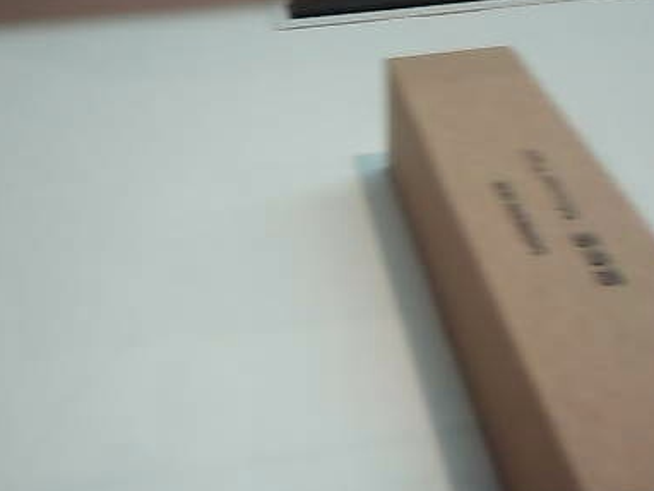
Q1. Does the camera see the spot at pixel (x=564, y=325) from a shorter distance than the spot at pixel (x=250, y=59)? Write 1 for yes and 0 for no.
A1. 1

Q2. Please tell me the depth of the spot at pixel (x=368, y=7) as seen from the camera. [mm] Number only.
A2. 625

Q3. what is distance of the spot at pixel (x=249, y=24) to the camera
[mm] Number only.
A3. 607

Q4. For this image, is the spot at pixel (x=317, y=197) less than 200 mm away from the camera? Write 1 for yes and 0 for no.
A4. 0

Q5. Report the depth value at the spot at pixel (x=481, y=158). [mm] Number only.
A5. 319

